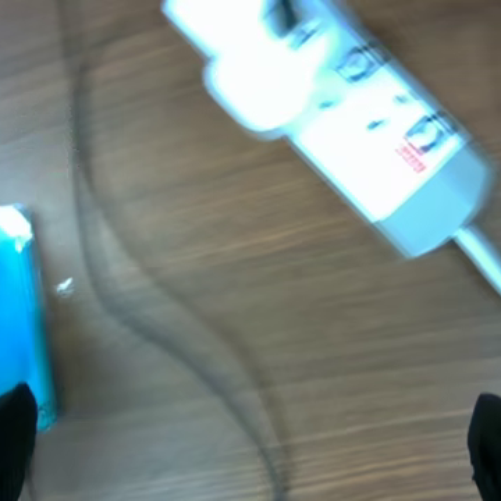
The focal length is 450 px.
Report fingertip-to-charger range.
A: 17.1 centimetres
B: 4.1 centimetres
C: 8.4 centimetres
A: 17.1 centimetres
